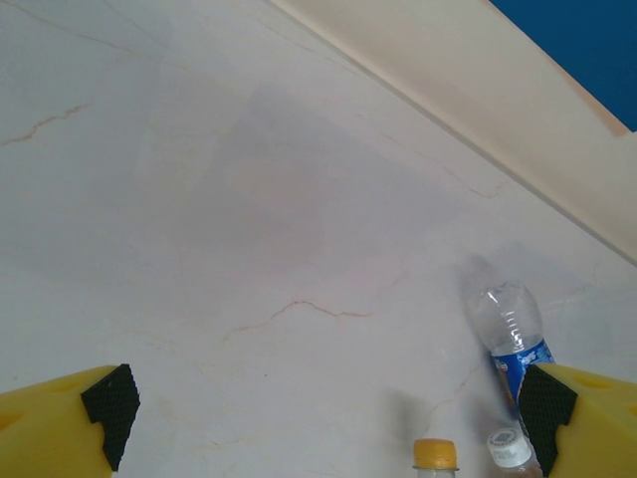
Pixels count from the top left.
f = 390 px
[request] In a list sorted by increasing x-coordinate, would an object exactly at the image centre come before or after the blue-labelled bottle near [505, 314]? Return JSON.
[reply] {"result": "before"}
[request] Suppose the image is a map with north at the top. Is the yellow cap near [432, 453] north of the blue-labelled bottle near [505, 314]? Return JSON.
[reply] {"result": "no"}
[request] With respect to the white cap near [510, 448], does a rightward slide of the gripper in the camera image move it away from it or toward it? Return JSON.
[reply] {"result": "toward it"}
